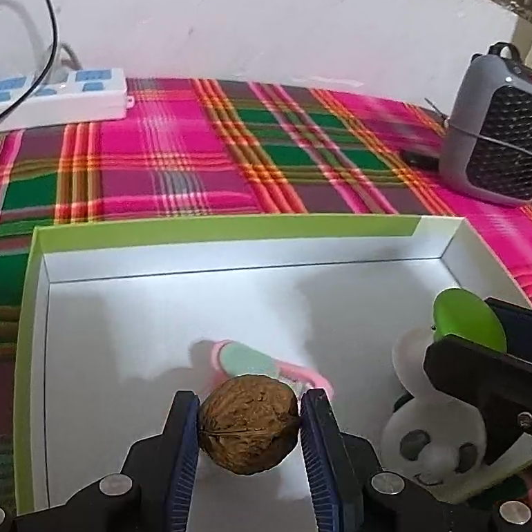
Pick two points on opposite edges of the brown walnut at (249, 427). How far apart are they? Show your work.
True size ≈ 2.8 cm
Opposite edges: (249, 374), (249, 475)
Apparent size = 475 − 374 = 101 px
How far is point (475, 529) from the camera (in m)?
0.065
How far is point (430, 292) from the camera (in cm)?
23.8
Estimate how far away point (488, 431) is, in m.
0.151
